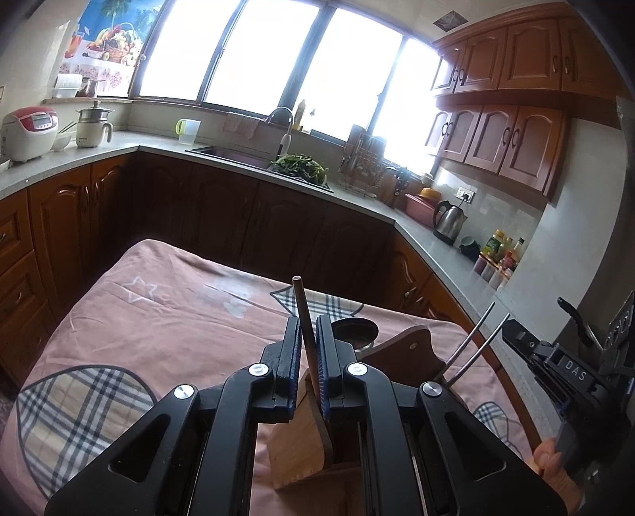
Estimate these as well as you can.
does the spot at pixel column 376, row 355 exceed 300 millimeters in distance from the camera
no

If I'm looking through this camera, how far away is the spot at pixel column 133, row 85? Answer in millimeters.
approx. 1239 millimeters

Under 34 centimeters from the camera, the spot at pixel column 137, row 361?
yes

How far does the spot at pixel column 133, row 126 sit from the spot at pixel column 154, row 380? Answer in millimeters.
approx. 2000 millimeters

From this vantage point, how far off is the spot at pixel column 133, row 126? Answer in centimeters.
approx. 133.8 centimeters

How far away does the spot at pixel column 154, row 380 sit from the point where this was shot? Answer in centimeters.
approx. 21.1 centimeters

